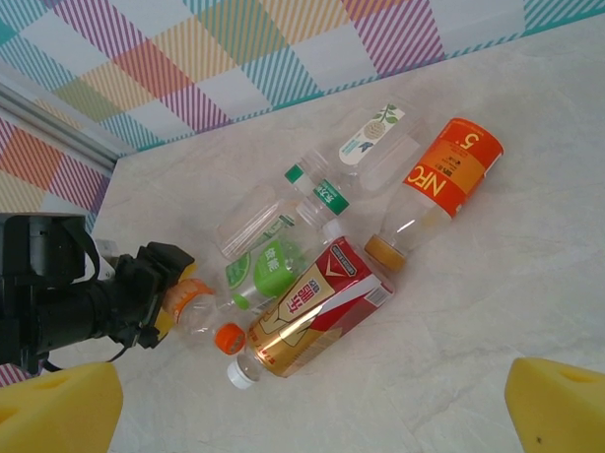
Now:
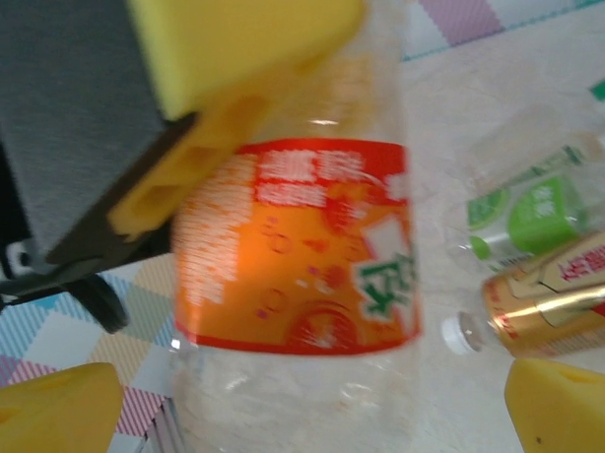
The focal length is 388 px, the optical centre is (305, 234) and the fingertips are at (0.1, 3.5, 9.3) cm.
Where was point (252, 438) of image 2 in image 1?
out of view
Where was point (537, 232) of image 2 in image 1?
[273, 281]
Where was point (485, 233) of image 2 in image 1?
[241, 290]
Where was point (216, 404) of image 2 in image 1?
out of view
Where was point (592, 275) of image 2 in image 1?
[304, 305]
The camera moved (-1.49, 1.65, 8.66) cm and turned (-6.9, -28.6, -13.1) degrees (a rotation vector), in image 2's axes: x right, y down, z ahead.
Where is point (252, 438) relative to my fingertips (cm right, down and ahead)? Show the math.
Match in image 1: out of view, so can't triangulate
Depth ≈ 8.0 cm
Right of the camera = (x - centre x) × depth / focal length = (252 - 305) × 8.0 / 388 = -1.1 cm
Down from the camera = (y - centre y) × depth / focal length = (438 - 234) × 8.0 / 388 = 4.2 cm
Offset = (right, down, depth) - fingertips = (-1.1, 4.2, 8.0) - (0.1, 3.5, 9.3) = (-1.2, 0.7, -1.3) cm
Between the fingers? yes
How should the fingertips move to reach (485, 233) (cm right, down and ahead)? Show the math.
Match in image 1: (241, 290)
Lens distortion: small
With the camera's turn undone = (241, 290) rotated by (6.9, 28.6, 13.1) degrees = (432, 250)
Shift in x = 432 - 485 = -53 px
Pixels from centre = 432 - 305 = 127 px
Depth = (focal length × move right - pixels from centre × move ahead) / shift = (388 × (-1.49) - 127 × 8.66) / (-53) = (-578.12 - 1099.82) / (-53) = -1677.94 / (-53) = 31.7 cm
Right of the camera = (x - centre x) × depth / focal length = (485 - 305) × 31.7 / 388 = 14.7 cm
Down from the camera = (y - centre y) × depth / focal length = (233 - 234) × 31.7 / 388 = -0.1 cm
Offset = (right, down, depth) - fingertips = (14.7, -0.1, 31.7) - (0.1, 3.5, 9.3) = (14.6, -3.6, 22.4) cm
Between the fingers? no
